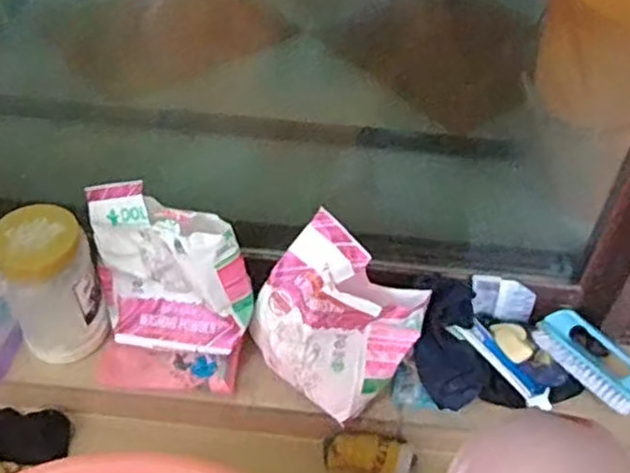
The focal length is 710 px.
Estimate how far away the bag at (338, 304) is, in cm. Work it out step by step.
Endpoints: (271, 268), (397, 369)
Actual span ≈ 18.2 cm
Span in pixels = sqrt((397 - 271)^2 + (369 - 268)^2) = 161 px
Distance = focal length * actual span / span in pixels = 710 * 18.2 / 161 = 80.3 cm
